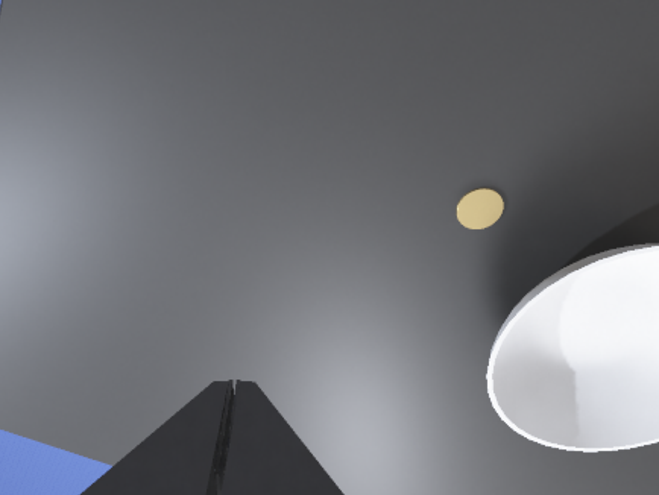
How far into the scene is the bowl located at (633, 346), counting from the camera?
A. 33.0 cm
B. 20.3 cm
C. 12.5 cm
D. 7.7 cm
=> A
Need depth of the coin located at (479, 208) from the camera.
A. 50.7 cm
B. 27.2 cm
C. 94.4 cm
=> B
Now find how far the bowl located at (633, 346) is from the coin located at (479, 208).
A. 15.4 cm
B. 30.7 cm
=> A
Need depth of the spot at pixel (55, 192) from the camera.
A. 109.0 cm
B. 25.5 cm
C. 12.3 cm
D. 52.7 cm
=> B
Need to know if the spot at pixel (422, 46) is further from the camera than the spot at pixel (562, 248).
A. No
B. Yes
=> A
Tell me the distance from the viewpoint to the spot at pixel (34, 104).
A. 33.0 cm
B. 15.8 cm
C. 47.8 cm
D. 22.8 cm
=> D
